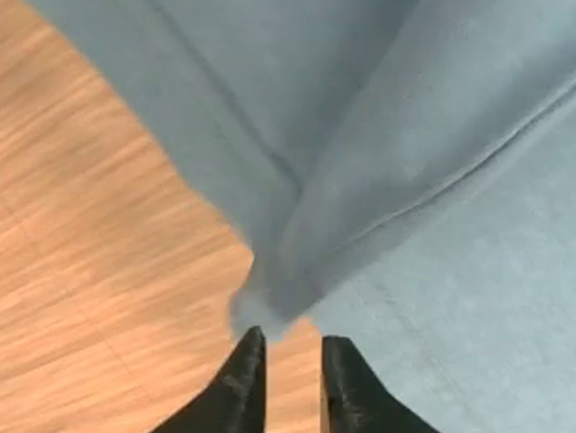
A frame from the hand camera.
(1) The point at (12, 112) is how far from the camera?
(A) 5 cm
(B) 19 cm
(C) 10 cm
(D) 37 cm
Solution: B
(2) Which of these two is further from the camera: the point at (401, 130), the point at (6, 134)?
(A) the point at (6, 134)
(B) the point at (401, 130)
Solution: A
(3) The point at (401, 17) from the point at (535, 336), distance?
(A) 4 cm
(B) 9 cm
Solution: B
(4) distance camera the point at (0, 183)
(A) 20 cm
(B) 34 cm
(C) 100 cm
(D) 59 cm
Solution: A
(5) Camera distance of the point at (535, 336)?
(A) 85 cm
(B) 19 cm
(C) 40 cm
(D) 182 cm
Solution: B
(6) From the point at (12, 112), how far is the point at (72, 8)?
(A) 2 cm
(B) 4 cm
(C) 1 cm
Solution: B
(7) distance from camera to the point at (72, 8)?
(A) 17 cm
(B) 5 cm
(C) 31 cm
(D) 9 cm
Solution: A
